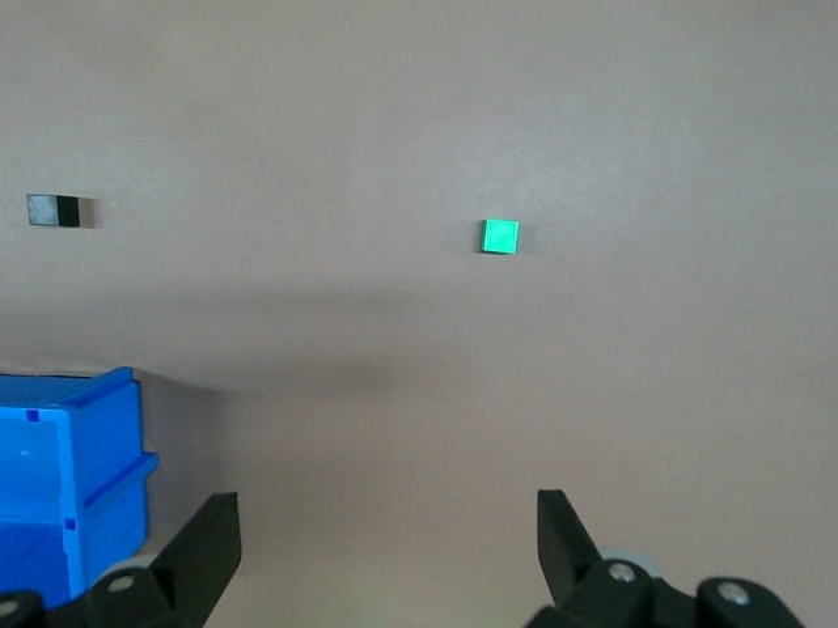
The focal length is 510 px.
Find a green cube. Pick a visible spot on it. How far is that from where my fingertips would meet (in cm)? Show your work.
Where the fingertips would meet: at (388, 500), depth ≈ 16.4 cm
Green cube: at (499, 232), depth ≈ 56.7 cm
Ahead = object depth - fingertip depth = 56.7 - 16.4 = 40.3 cm
Right of the fingertips ≈ 9.7 cm
Down from the fingertips ≈ -15.4 cm
Distance = √(ahead² + right² + down²) = √(40.3² + 9.7² + (-15.4)²) = 44.2 cm
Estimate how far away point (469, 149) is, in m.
0.577
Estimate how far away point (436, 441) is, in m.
0.640
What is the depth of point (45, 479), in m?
0.668
